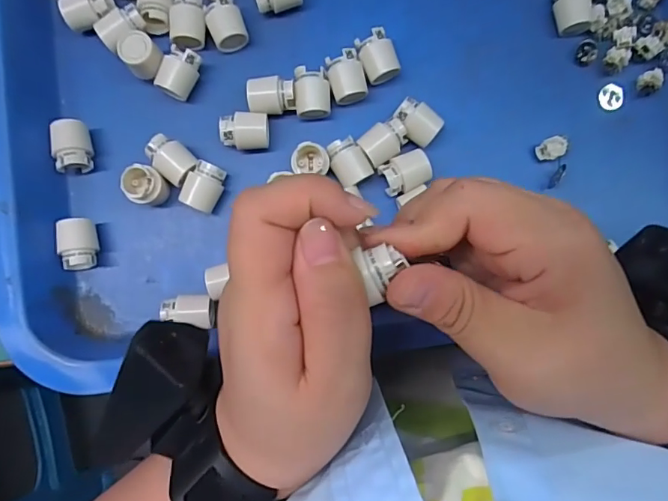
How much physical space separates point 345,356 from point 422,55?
0.22m

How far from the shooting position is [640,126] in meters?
0.31

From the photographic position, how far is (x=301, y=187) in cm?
15.2

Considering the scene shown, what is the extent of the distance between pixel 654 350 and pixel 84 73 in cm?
33.6

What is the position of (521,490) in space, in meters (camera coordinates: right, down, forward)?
(0.067, 0.086, 0.175)

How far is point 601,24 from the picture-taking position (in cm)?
30.6

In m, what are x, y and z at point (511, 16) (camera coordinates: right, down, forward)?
(0.111, -0.147, 0.307)

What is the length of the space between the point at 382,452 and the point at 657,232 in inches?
5.87

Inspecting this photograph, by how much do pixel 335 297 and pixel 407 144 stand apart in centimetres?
16.3

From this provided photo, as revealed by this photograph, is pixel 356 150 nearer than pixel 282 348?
No

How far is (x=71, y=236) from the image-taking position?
0.28 meters

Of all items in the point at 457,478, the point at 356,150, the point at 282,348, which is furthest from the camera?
the point at 356,150

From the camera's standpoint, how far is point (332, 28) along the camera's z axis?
1.023ft

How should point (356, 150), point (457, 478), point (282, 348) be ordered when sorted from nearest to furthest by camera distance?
point (282, 348) → point (457, 478) → point (356, 150)

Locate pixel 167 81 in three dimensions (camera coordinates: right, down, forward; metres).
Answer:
(-0.096, -0.097, 0.286)

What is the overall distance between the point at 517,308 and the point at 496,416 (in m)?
0.07

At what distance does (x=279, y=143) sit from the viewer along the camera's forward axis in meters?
0.30

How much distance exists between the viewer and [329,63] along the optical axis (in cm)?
28.8

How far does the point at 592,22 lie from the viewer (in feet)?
0.99

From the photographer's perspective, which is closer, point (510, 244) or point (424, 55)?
point (510, 244)

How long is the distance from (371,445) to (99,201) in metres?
0.22

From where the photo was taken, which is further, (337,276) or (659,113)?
(659,113)

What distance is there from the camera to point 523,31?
1.008 ft
